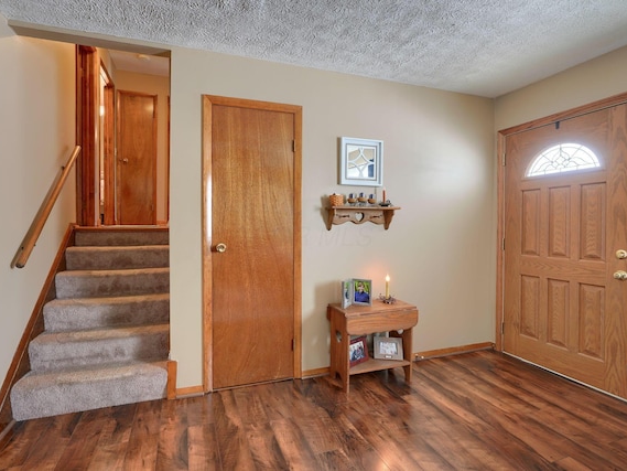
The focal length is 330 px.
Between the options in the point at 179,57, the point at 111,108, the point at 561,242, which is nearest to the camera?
the point at 179,57

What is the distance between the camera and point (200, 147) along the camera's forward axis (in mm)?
2304

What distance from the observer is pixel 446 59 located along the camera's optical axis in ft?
8.07

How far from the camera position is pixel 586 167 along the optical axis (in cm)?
254

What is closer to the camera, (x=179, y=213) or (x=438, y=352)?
(x=179, y=213)

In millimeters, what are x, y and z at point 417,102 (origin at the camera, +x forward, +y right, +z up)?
(2971, 912, 1181)

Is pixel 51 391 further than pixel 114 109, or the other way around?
pixel 114 109

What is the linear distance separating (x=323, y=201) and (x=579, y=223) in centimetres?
195

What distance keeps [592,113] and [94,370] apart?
13.0ft

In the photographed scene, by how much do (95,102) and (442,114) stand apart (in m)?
3.44

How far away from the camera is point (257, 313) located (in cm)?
248

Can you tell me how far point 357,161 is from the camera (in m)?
2.73

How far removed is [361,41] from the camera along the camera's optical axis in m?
2.20

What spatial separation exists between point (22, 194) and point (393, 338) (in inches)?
113

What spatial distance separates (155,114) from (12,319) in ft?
11.3

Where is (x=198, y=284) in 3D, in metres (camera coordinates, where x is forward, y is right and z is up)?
(2.32, -0.82, -0.34)

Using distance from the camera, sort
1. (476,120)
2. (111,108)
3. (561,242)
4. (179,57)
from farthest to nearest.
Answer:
(111,108) > (476,120) > (561,242) > (179,57)

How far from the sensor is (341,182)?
2684 millimetres

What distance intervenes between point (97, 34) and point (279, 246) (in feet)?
5.95

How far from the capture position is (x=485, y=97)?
324 cm

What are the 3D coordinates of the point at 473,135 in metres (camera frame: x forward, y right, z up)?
(3.19, 1.50, 0.95)

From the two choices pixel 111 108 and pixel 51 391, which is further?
pixel 111 108

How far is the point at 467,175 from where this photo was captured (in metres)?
3.18
